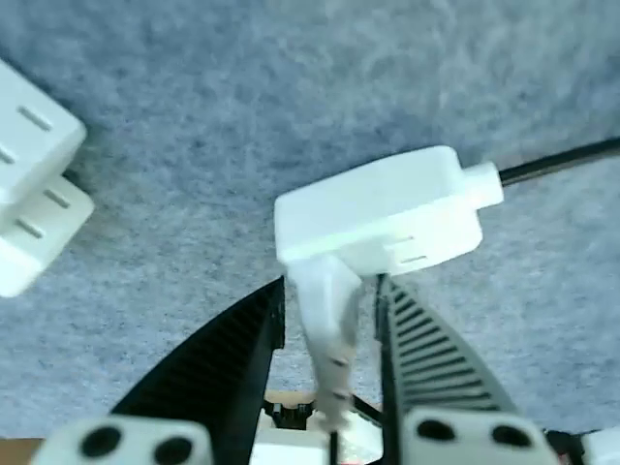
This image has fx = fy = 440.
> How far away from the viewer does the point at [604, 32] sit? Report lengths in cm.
8.2
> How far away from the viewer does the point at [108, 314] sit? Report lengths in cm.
17.9
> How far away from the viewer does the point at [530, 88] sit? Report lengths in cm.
9.2
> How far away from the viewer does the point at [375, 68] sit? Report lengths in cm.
9.0
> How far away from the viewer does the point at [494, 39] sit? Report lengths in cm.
8.4
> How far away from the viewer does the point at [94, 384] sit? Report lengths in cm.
24.1
